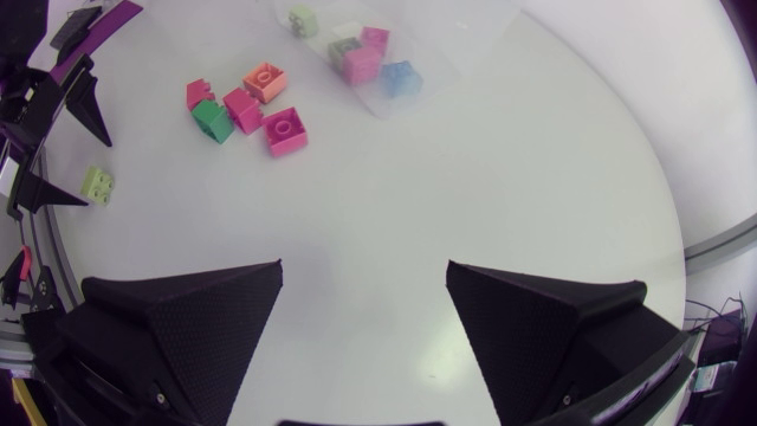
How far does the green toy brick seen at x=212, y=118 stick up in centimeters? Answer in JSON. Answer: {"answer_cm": 3.2}
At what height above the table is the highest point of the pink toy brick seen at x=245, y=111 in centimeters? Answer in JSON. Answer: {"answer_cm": 3.2}
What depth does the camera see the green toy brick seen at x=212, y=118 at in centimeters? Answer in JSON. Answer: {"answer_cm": 19.4}
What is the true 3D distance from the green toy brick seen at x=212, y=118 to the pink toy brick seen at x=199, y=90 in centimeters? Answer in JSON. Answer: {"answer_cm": 4.6}
